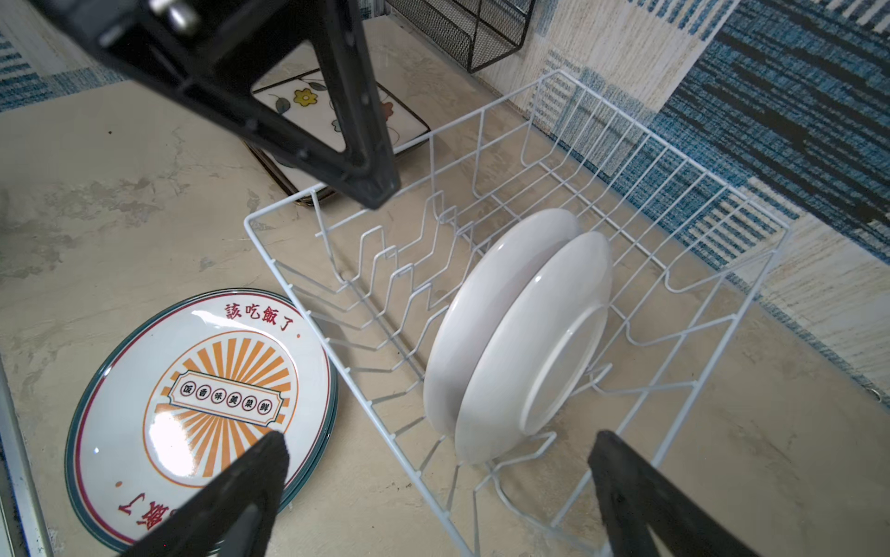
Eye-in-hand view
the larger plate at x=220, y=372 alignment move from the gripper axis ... Left by 20.6 cm and down by 12.4 cm.
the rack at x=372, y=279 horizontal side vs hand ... Left.
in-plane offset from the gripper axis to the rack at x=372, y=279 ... Left by 7.6 cm and down by 8.4 cm.
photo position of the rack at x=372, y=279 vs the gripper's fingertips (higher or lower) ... Higher.
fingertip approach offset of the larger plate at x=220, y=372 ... 16.8 cm.
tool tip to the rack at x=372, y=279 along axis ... 26.9 cm.
